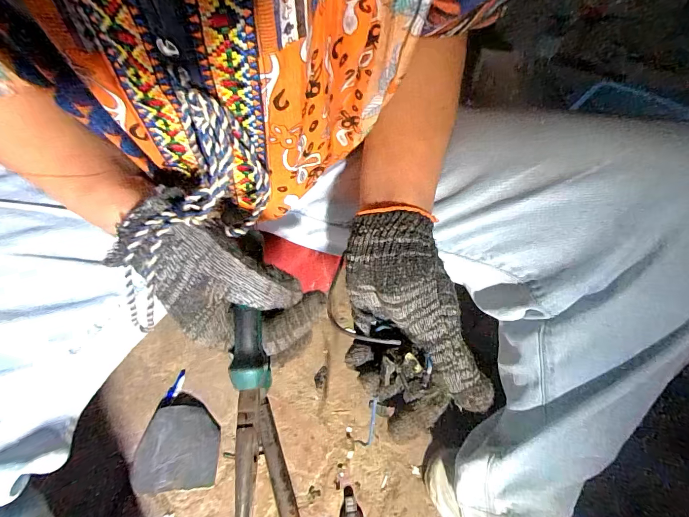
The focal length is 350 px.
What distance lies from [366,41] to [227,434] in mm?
566

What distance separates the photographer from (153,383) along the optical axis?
0.591 meters

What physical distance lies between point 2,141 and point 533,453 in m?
0.483

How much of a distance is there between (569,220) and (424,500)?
17.63 inches

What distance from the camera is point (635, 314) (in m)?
0.233

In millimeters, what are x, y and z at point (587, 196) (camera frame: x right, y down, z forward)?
(159, -41, 228)

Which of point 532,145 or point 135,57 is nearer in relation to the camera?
point 135,57

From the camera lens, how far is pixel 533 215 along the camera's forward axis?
0.249m

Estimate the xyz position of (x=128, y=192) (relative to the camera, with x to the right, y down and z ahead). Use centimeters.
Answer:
(-13.2, -4.0, 21.3)

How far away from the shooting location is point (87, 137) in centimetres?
22.3

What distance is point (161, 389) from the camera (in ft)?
1.935

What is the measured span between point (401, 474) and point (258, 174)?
0.492 metres

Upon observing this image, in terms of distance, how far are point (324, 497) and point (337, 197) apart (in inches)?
17.00

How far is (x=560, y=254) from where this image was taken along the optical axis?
0.245 meters

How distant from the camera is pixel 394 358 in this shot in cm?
23.6

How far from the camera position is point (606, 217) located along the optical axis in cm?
22.5

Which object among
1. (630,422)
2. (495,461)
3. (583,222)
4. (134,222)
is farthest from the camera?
(495,461)

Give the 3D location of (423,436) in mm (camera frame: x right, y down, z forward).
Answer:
(122, 276, 539)

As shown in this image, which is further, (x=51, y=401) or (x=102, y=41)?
(x=51, y=401)

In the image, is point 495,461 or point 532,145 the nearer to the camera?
point 532,145

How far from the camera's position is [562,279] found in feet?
0.801

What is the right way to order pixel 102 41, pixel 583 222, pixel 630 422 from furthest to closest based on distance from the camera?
pixel 630 422 > pixel 583 222 > pixel 102 41

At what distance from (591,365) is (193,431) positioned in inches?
20.51
